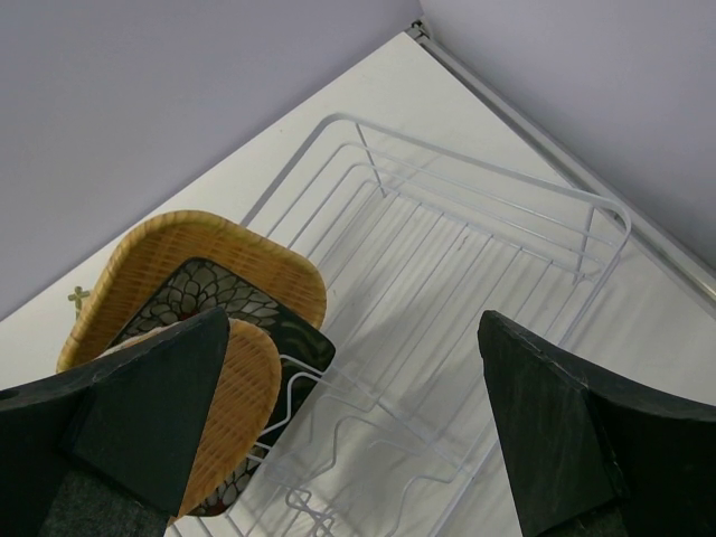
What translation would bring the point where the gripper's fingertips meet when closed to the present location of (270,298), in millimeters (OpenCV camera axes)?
(-71, 7, 198)

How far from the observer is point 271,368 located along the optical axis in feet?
0.956

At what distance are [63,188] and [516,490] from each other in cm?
70.8

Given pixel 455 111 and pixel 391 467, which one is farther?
pixel 455 111

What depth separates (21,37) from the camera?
1.569 ft

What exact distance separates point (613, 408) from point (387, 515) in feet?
1.165

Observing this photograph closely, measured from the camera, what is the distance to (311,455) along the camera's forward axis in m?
0.418

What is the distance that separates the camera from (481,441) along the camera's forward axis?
14.39 inches

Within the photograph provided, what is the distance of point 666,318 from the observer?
1.150 ft

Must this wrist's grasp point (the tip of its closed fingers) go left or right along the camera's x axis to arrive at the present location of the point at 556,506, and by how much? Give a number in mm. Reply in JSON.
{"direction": "right", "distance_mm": 44}

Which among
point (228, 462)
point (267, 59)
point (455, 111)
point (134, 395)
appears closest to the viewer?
point (134, 395)

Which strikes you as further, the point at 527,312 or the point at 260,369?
the point at 527,312

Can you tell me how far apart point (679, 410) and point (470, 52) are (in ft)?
1.928

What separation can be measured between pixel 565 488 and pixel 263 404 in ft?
0.839

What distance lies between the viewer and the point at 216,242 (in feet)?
1.166

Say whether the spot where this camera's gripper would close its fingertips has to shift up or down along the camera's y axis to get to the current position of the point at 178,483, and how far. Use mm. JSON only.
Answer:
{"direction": "down", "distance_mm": 39}

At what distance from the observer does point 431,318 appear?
0.430 metres

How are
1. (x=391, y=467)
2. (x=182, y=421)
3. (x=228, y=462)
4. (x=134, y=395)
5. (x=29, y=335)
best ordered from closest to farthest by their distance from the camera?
1. (x=134, y=395)
2. (x=182, y=421)
3. (x=228, y=462)
4. (x=391, y=467)
5. (x=29, y=335)

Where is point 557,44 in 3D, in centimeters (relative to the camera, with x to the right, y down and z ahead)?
(17.3, -20.2, 39.5)

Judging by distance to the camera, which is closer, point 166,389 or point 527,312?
point 166,389

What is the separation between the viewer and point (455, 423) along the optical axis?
380mm

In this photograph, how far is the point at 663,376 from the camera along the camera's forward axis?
33.4 centimetres

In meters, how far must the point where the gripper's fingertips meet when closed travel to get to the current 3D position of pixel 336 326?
0.324

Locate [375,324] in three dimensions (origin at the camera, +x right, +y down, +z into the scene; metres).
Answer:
(0.009, 0.060, 0.451)

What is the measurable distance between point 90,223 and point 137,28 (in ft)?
1.012

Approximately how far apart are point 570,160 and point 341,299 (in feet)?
0.915

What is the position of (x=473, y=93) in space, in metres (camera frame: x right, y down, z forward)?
(0.135, -0.219, 0.555)
